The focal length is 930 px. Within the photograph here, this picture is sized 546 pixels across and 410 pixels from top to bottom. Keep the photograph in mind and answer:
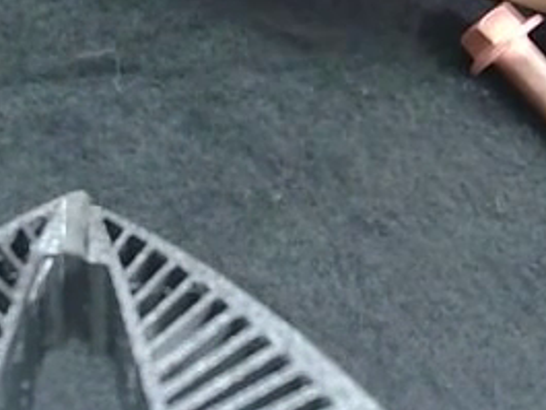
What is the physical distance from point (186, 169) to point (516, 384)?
77mm

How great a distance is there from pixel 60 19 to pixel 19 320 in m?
0.109

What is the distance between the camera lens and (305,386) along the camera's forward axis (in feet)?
0.316

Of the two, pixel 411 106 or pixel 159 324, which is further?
pixel 411 106

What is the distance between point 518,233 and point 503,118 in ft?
0.092

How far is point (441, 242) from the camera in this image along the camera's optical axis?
0.206 metres

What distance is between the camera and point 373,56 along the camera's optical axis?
0.718 ft

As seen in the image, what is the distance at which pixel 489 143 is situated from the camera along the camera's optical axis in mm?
220

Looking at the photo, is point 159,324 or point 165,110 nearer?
point 159,324

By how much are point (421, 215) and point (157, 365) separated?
117 mm

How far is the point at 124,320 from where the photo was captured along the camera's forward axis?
106 millimetres

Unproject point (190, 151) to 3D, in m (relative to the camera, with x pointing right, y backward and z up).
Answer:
(-0.017, -0.195, 0.011)

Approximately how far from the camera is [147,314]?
10.9 cm

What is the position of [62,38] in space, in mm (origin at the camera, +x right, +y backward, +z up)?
(-45, -196, 36)

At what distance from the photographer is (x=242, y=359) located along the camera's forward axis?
101mm

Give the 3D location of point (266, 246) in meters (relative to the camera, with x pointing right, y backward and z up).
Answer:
(-0.001, -0.193, -0.008)

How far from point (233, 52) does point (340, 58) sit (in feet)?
0.084

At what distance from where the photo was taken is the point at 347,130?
209 millimetres

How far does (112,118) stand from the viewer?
0.193 metres

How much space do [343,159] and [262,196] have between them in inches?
0.84
